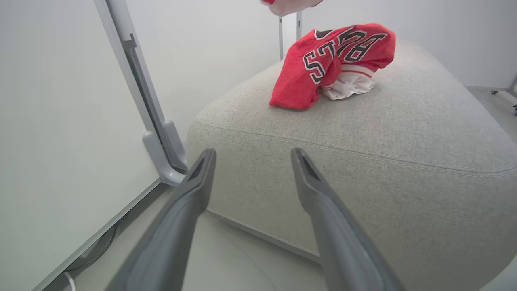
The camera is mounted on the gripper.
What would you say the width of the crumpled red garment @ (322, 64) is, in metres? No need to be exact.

roughly 0.11 metres

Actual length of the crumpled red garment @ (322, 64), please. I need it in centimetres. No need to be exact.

Looks like 19 centimetres.

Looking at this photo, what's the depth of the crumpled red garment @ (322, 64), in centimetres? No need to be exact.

Around 29 centimetres.

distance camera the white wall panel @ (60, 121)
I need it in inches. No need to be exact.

Its depth is about 16 inches.

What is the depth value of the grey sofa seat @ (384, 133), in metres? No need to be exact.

Around 0.26 metres.

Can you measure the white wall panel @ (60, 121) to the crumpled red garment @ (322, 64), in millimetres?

Around 533 millimetres.

